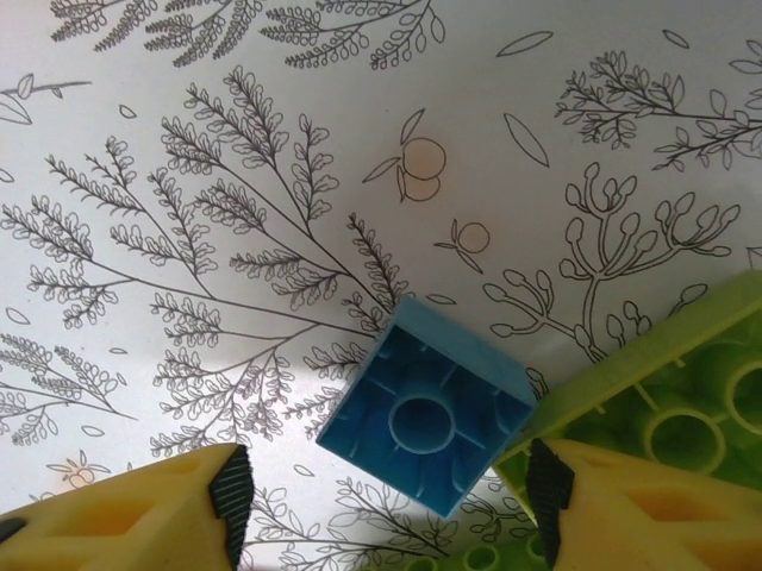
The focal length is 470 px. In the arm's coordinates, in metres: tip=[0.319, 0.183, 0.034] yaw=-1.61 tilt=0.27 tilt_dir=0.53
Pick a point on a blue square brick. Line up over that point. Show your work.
Blue square brick: at (417, 407)
Spot straight below the gripper: (395, 438)
Gap right in the picture ≈ 0.005 m
Gap up in the picture ≈ 0.008 m
Picture right, in the arm's axes = (cos(yaw), sin(yaw)) = (cos(-1.61), sin(-1.61)) = (-0.039, -0.999)
Picture up, in the arm's axes = (-sin(yaw), cos(yaw)) = (0.999, -0.039)
Move = gap right × picture right + gap up × picture up = 0.005 × (-0.039, -0.999) + 0.008 × (0.999, -0.039) = (0.008, -0.005) m
New position = tip + move = (0.319, 0.183) + (0.008, -0.005) = (0.327, 0.178) m
Length of the move = √(0.008² + (-0.005)²) = 0.009 m
Already lined up (within 0.02 m)? 0.009 < 0.02, so yes
